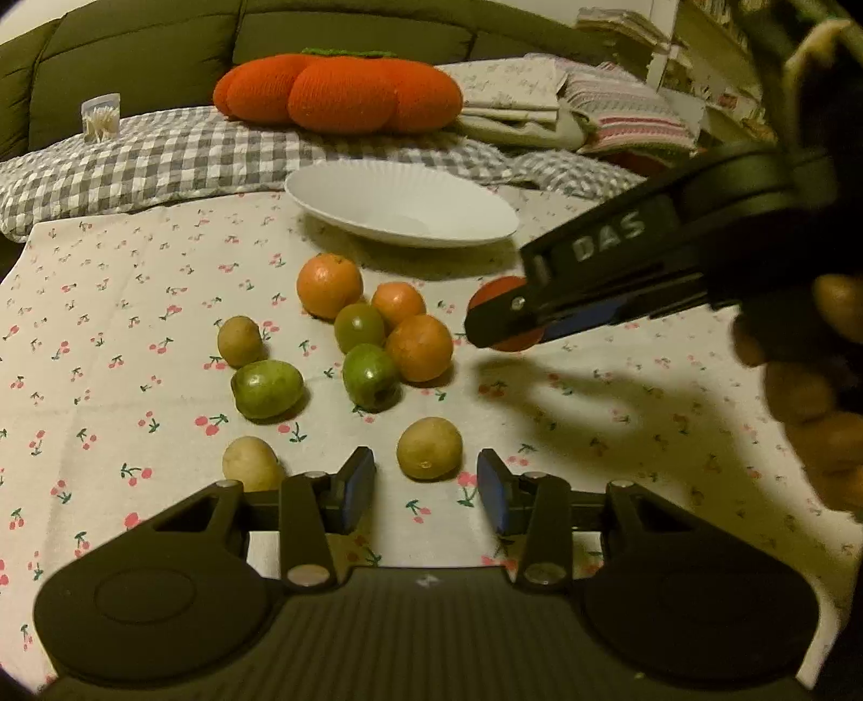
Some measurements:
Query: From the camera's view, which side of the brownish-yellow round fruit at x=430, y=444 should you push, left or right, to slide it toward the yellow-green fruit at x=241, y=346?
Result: Right.
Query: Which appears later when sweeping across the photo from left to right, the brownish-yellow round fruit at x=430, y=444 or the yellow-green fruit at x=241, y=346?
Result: The brownish-yellow round fruit.
